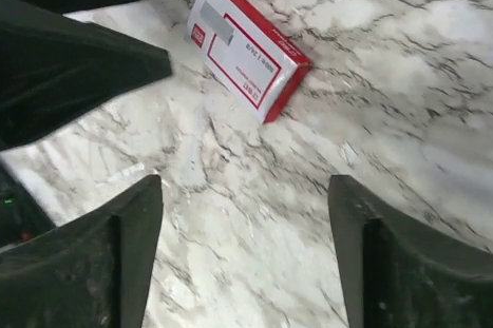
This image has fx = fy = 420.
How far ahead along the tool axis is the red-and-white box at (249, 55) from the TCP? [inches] 2.8 in.
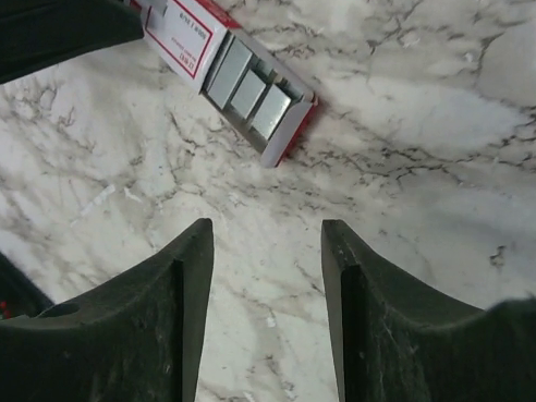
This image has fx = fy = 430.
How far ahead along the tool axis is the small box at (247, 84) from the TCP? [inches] 3.1 in.
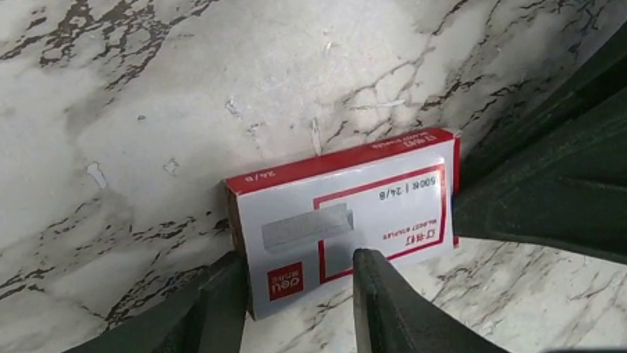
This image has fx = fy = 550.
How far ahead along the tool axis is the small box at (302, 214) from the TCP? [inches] 0.2 in.
